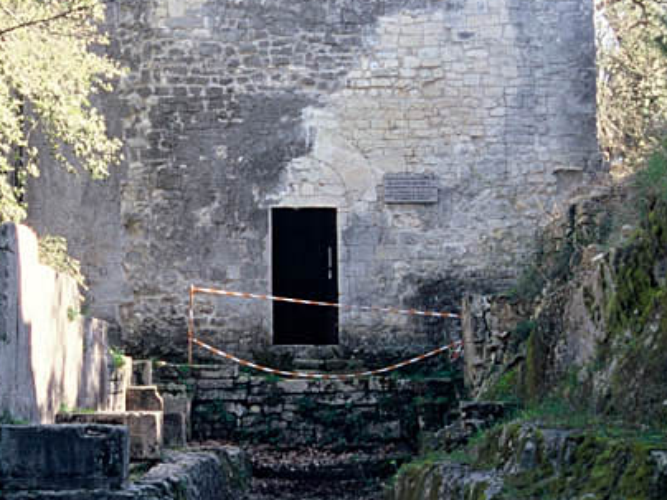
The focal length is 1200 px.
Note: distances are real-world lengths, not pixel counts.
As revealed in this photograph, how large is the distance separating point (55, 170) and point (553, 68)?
23.2ft

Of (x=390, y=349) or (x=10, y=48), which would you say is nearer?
(x=10, y=48)

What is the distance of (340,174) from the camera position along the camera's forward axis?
16.6 meters

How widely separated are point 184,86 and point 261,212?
2.08 metres

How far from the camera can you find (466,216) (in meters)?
16.6

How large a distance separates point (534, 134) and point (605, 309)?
9594 mm

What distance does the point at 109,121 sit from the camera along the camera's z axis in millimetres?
16528

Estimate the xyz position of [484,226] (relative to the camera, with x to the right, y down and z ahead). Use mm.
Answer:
(2076, -322, 16603)

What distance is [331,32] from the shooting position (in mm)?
16762

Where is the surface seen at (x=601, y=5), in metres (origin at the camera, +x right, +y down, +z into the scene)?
(4.52, -4.12, 20.27)

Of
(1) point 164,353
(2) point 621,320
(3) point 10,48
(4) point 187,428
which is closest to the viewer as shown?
(2) point 621,320

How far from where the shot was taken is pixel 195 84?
1659cm

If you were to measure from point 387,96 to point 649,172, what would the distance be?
10.4m

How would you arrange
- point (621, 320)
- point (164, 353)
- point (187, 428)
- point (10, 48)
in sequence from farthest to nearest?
point (164, 353), point (187, 428), point (10, 48), point (621, 320)

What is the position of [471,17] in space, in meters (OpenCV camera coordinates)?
(1.94, -3.27, 16.80)

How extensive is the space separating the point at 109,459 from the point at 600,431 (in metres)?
2.93

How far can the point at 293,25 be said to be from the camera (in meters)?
16.8

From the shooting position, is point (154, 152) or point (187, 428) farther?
point (154, 152)

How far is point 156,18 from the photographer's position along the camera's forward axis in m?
16.7

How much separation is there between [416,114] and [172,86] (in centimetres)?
344

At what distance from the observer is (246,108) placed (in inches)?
655

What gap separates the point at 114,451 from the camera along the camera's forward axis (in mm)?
7077
